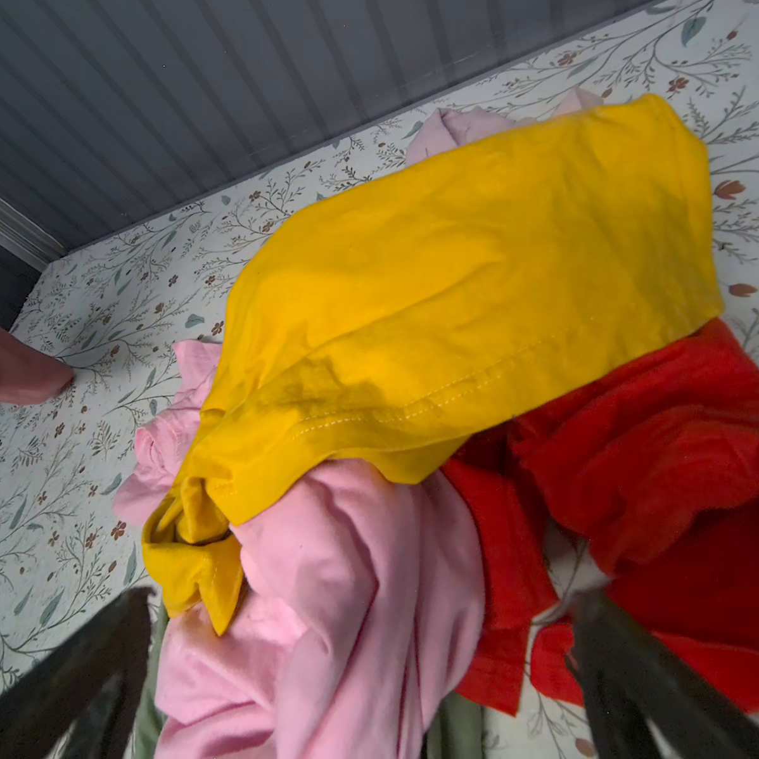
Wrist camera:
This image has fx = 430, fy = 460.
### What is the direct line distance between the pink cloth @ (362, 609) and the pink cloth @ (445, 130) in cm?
roughly 39.6 cm

